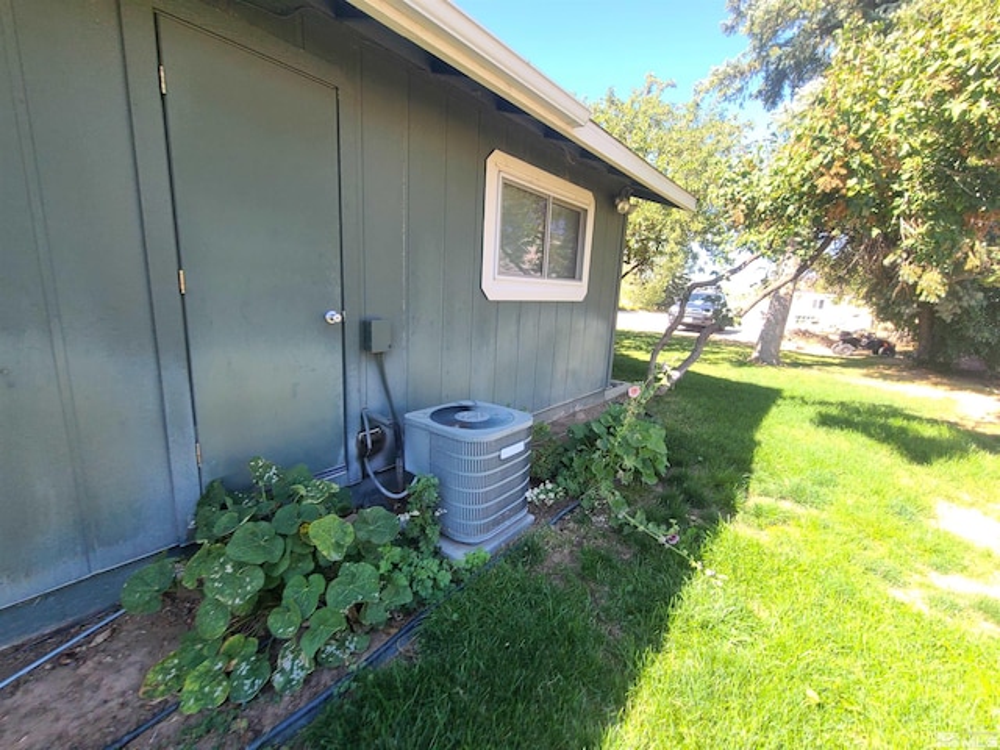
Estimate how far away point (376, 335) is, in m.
2.314
